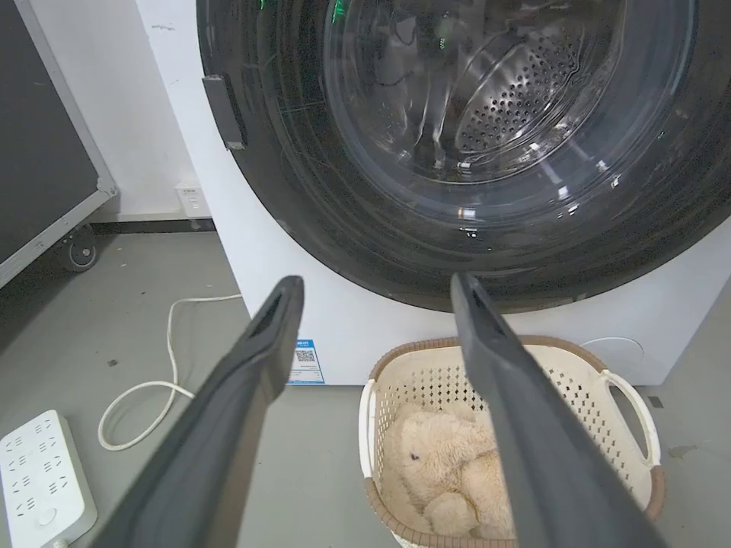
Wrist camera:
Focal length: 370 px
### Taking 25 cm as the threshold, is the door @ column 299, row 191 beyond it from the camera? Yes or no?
Yes

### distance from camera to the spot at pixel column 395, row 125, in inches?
14.8 in

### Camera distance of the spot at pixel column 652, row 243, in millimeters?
338 mm

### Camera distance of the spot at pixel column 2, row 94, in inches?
30.3 in

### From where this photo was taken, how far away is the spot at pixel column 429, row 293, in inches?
16.5 in

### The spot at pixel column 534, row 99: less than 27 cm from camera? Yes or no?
No

